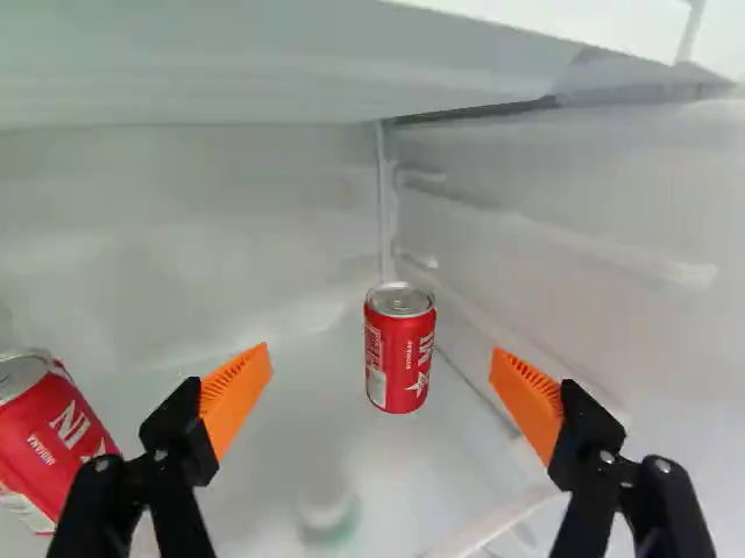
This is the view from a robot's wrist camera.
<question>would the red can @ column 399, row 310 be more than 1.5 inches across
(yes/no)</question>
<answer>Yes.</answer>
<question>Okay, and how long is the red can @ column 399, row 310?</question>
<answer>4.3 inches.</answer>
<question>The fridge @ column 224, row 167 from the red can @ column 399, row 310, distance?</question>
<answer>8.7 inches.</answer>
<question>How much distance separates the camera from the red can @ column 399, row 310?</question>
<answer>8.1 inches.</answer>
